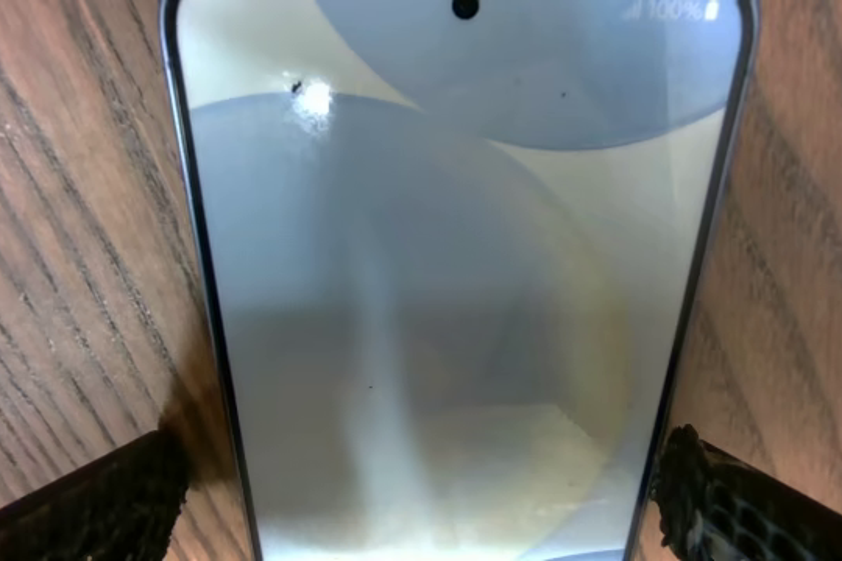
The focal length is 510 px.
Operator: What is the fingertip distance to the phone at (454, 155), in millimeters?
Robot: 56 millimeters
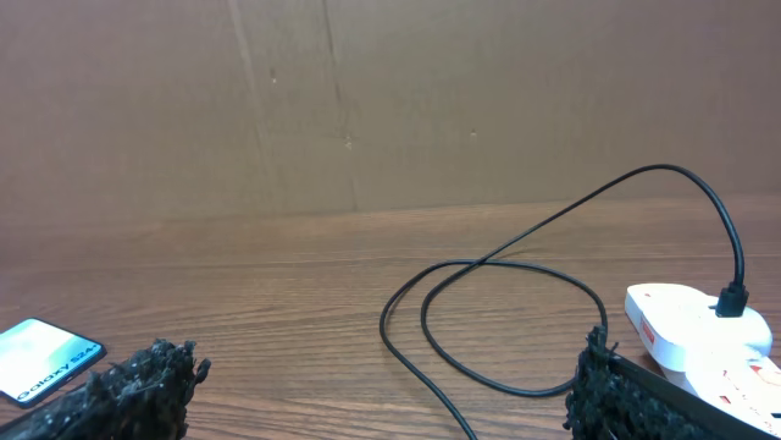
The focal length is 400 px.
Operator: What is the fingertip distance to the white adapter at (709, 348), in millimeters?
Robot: 280 millimeters
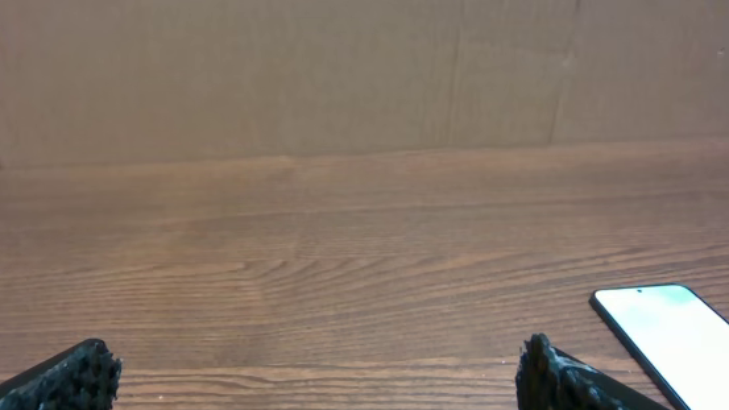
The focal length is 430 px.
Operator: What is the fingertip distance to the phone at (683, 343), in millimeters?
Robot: 314 millimeters
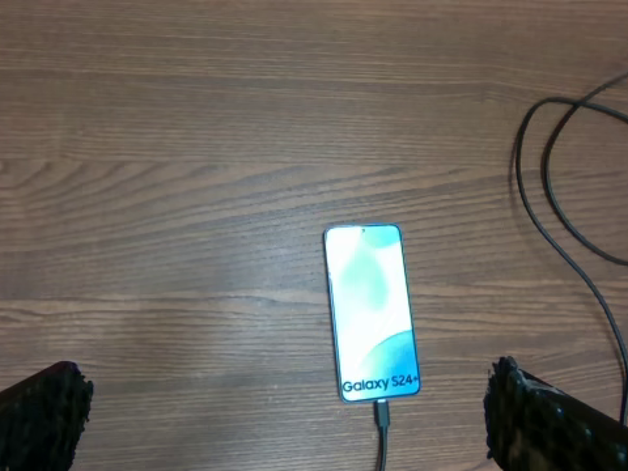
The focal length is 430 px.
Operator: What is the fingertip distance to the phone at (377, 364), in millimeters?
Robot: 306 millimeters
